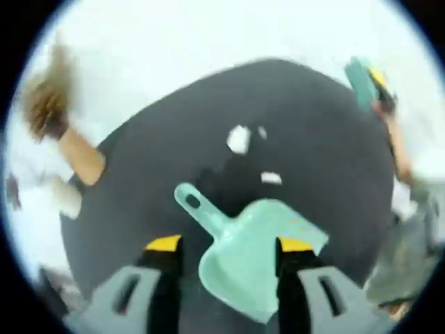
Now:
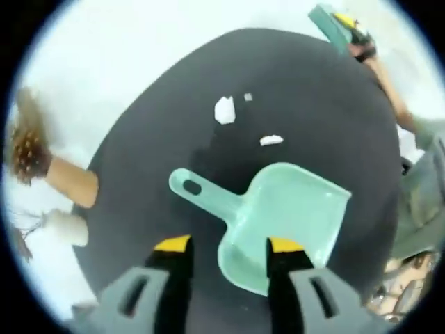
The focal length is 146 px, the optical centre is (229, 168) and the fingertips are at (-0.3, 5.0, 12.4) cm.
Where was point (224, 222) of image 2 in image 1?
[212, 237]
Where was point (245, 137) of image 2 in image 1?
[247, 167]
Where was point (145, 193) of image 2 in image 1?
[147, 191]
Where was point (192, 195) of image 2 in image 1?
[191, 208]
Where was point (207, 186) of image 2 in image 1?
[205, 204]
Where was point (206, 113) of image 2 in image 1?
[219, 138]
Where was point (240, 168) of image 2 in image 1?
[237, 194]
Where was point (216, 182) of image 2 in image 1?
[213, 202]
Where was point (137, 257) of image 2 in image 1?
[123, 247]
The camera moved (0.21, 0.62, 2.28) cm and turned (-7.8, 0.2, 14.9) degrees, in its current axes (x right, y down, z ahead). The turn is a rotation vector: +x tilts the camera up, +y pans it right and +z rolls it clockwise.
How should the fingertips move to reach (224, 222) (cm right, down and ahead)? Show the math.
Same point in image 1: (212, 237)
Lens distortion: small
Corrected for the turn = (212, 237) rotated by (7.8, -0.2, -14.9) degrees = (227, 216)
Parallax in y = 216 - 222 = -6 px, too small to triangulate
Depth ≈ 16.1 cm
Right of the camera ≈ -0.6 cm
Down from the camera ≈ 6.2 cm
From the fingertips = (right, down, depth) - fingertips = (-0.6, 6.2, 16.1) - (-0.3, 5.0, 12.4) = (-0.3, 1.2, 3.7) cm
If I closed now, would that point be between the fingertips? no
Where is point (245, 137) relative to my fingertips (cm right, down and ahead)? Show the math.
Same point in image 1: (247, 167)
Lens distortion: small
Corrected for the turn = (247, 167) rotated by (7.8, -0.2, -14.9) degrees = (243, 143)
Parallax in y = 143 - 137 = 6 px, too small to triangulate
Depth ≈ 20.2 cm
Right of the camera = (x - centre x) × depth / focal length = (245 - 229) × 20.2 / 146 = 2.2 cm
Down from the camera = (y - centre y) × depth / focal length = (137 - 168) × 20.2 / 146 = -4.3 cm
From the fingertips = (right, down, depth) - fingertips = (2.2, -4.3, 20.2) - (-0.3, 5.0, 12.4) = (2.5, -9.3, 7.8) cm
If I closed now, would that point be between the fingertips? no
